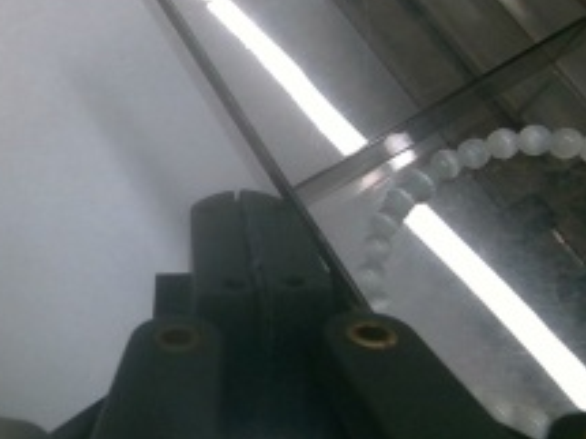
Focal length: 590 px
Q1. What's the camera depth reading for pixel [167, 394] (centimetres)? A rough figure will do.
A1. 6

Q2. What's the camera depth reading for pixel [581, 91] (centimetres)? A rough figure will do.
A2. 20

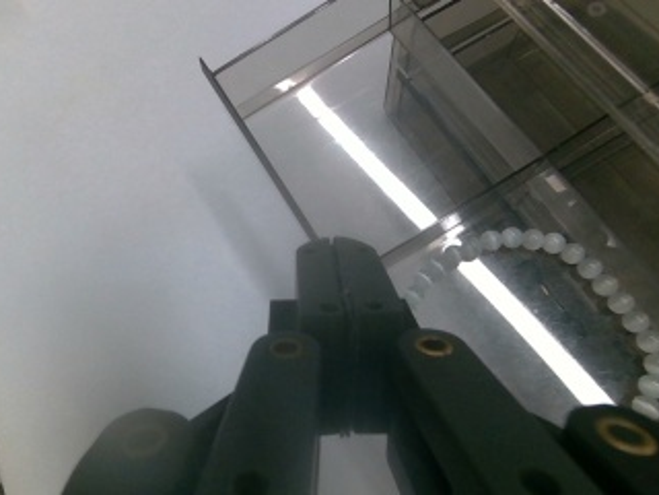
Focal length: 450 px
Q3. What's the camera depth reading for pixel [153, 376] (centimetres)? A rough figure will do.
A3. 20

Q4. What's the camera depth reading for pixel [71, 56] (centimetres)? A rough figure will do.
A4. 26

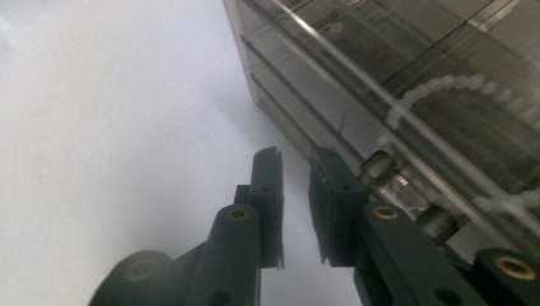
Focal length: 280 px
Q5. What's the camera depth reading for pixel [54, 78] (centimetres)? A rough figure will do.
A5. 25

Q6. What's the camera depth reading for pixel [487, 191] (centimetres)? A rough figure will do.
A6. 7

